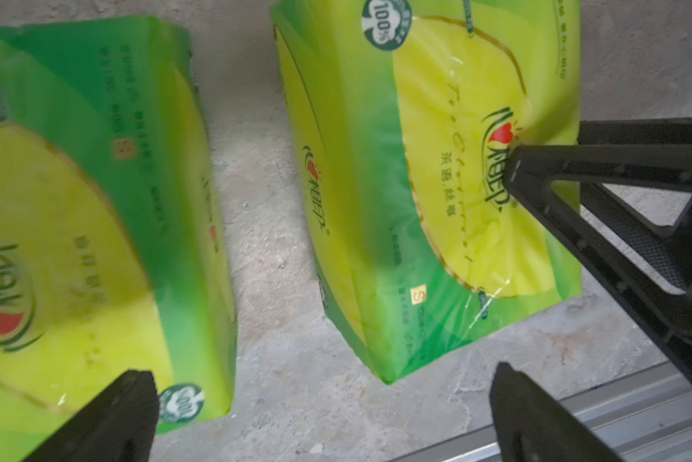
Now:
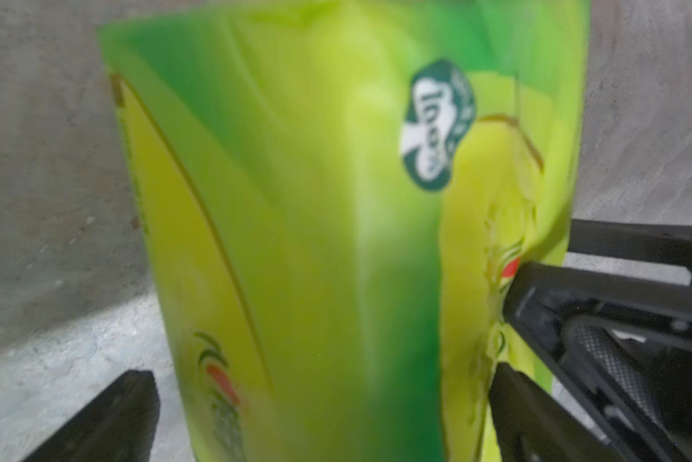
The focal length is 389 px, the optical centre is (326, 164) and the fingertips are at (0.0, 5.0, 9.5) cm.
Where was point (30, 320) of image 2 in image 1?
[275, 145]
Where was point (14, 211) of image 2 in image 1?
[271, 77]
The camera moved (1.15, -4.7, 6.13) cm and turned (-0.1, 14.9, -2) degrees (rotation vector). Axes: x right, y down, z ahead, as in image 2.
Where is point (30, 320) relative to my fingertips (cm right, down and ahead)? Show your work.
Same point in image 1: (275, 145)
Lens distortion: small
Without the rotation = (275, 145) rotated by (0.1, -14.9, 2) degrees = (167, 139)
Disparity in y = 139 − 320 = -181 px
Pixels from centre = 139 − 164 = -25 px
Depth = (focal length × move down − pixels from centre × move ahead) ÷ disparity = (389 × (-4.7) − (-25) × 6.13) ÷ (-181) = (-1828.3 − (-153.25)) ÷ (-181) = -1675.05 ÷ (-181) = 9.3 cm
Right of the camera ≈ -7.1 cm
Down from the camera ≈ 3.5 cm
Offset = (right, down, depth) − fingertips = (-7.1, 3.5, 9.3) − (0.0, 5.0, 9.5) = (-7.1, -1.5, -0.2) cm
Would closing now pinch that exact spot? no
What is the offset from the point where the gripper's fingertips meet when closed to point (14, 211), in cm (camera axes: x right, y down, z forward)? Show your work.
Same point in image 1: (271, 77)
Lens distortion: small
Without the rotation = (271, 77) rotated by (0.1, -14.9, 2) degrees = (165, 66)
Disparity in x = 165 − 14 = 151 px
Pixels from centre = 165 − 326 = -161 px
Depth = (focal length × move right − pixels from centre × move ahead) ÷ disparity = (389 × 1.15 − (-161) × 6.13) ÷ 151 = (447.35 − (-986.93)) ÷ 151 = 1434.28 ÷ 151 = 9.5 cm
Right of the camera = (x − centre x) × depth ÷ focal length = (14 − 326) × 9.5 ÷ 389 = -7.6 cm
Down from the camera = (y − centre y) × depth ÷ focal length = (211 − 164) × 9.5 ÷ 389 = 1.1 cm
Offset = (right, down, depth) − fingertips = (-7.6, 1.1, 9.5) − (0.0, 5.0, 9.5) = (-7.6, -3.9, 0.0) cm
Would closing now pinch that exact spot? no
